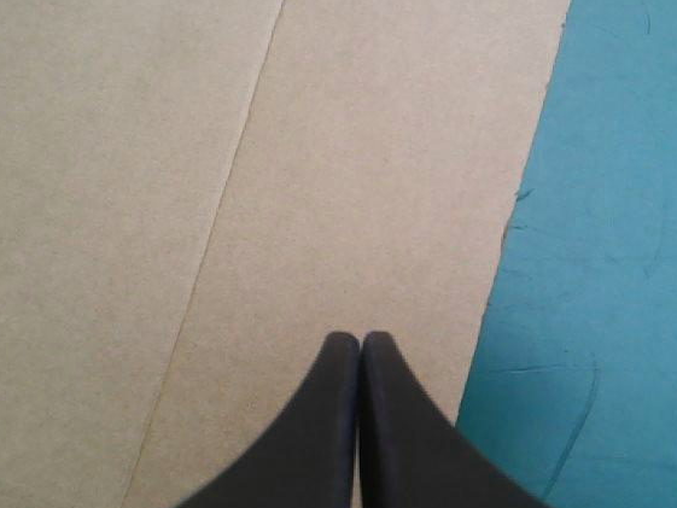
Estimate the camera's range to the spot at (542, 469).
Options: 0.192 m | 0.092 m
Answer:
0.192 m
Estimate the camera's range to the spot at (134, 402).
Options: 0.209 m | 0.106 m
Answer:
0.209 m
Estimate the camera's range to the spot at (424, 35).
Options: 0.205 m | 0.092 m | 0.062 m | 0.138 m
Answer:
0.205 m
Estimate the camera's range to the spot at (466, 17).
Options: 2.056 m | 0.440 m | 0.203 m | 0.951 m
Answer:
0.203 m
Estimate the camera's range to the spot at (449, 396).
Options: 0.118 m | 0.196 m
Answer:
0.196 m
